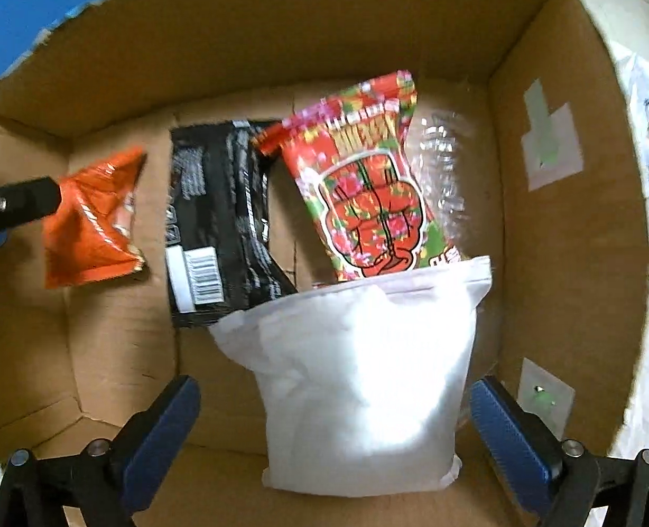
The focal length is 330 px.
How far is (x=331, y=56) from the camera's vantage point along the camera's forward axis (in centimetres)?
12.8

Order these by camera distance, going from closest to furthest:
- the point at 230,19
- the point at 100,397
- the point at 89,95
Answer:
the point at 230,19 → the point at 89,95 → the point at 100,397

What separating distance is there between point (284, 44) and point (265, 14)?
0.022 metres

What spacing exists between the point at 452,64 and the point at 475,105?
3.2 cm

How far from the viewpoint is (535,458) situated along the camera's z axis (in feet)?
0.179

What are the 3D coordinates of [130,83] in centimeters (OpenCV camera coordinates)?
(-9.8, -9.3, 12.5)

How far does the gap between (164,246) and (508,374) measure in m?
0.202

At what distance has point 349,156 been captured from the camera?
0.125 metres

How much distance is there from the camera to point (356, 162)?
125 mm

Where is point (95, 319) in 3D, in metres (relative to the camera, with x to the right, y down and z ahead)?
(-0.155, 0.035, 0.179)

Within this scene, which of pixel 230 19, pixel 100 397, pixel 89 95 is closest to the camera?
pixel 230 19

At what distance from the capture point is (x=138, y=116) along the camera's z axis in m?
0.163

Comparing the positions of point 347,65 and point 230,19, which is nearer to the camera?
point 230,19

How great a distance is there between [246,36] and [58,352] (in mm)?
232

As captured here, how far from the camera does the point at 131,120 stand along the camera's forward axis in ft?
0.543

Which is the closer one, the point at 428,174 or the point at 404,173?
the point at 404,173

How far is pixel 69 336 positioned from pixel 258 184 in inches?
7.29

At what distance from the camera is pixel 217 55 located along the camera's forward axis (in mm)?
119

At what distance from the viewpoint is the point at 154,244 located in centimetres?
17.2

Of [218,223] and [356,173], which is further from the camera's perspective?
[218,223]

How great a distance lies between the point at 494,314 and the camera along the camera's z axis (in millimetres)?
151

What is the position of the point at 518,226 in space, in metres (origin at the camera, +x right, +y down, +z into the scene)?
(0.093, -0.019, 0.136)

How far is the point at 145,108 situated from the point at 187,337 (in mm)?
137
